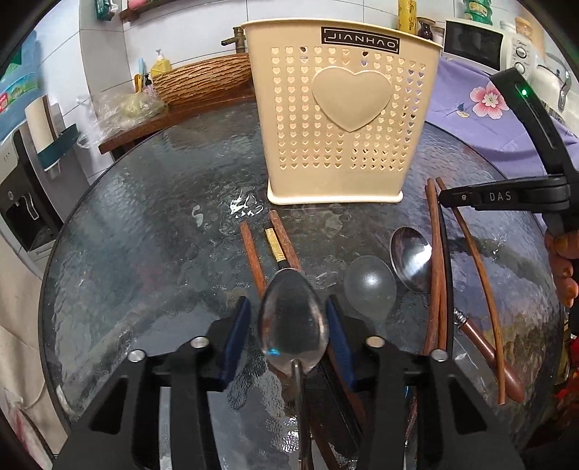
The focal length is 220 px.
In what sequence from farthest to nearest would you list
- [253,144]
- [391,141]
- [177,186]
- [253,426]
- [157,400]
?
[253,144] → [177,186] → [391,141] → [253,426] → [157,400]

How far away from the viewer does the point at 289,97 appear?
0.126m

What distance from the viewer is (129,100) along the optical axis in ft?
1.647

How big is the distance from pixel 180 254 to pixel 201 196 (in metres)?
0.078

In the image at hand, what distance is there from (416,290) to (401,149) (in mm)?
113

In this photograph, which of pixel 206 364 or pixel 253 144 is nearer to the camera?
pixel 206 364

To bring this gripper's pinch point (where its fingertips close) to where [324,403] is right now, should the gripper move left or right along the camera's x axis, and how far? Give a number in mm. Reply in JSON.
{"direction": "right", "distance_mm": 19}

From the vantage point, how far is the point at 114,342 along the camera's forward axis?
0.116m

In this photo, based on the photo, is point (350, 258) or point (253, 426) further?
point (350, 258)

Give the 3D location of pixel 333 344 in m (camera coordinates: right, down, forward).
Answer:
(0.021, 0.048, 0.096)

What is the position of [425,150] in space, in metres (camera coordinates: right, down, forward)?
(0.224, -0.153, 0.290)

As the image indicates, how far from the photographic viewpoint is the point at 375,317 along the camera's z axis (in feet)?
0.418

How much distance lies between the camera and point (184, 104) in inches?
22.47

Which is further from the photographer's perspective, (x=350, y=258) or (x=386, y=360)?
(x=350, y=258)

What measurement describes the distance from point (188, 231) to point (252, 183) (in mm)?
86

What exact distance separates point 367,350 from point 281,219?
0.446ft

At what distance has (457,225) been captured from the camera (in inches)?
7.07

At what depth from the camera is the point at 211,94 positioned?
55.8cm

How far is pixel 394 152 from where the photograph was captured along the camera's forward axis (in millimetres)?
160

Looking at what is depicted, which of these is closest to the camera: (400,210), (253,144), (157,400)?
(157,400)

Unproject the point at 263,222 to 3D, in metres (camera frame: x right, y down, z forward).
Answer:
(-0.022, -0.018, 0.189)

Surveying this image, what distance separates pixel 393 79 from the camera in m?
0.109

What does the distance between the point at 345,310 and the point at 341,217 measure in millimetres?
87

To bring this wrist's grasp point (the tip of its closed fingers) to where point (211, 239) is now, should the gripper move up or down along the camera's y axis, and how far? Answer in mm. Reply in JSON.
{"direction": "up", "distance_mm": 38}

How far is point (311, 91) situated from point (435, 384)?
0.546 ft

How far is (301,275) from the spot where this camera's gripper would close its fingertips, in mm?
21

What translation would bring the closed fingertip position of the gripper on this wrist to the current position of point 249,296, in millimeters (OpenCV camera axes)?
(-26, 1, 13)
